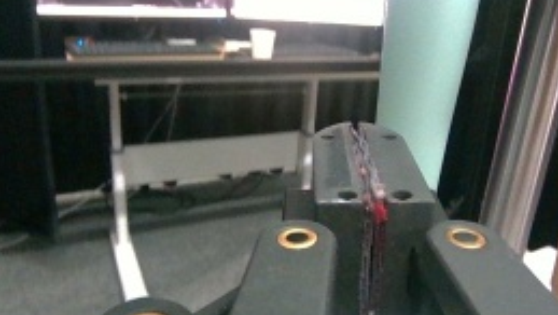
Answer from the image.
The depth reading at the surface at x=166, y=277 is 1.6 m.
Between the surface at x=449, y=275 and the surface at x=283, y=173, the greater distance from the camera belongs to the surface at x=283, y=173.
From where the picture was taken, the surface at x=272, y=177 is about 2.4 m away.
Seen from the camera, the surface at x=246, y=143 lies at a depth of 1.8 m.
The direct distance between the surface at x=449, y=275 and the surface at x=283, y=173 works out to 2.3 m.
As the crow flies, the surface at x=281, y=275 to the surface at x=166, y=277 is 1.6 m.
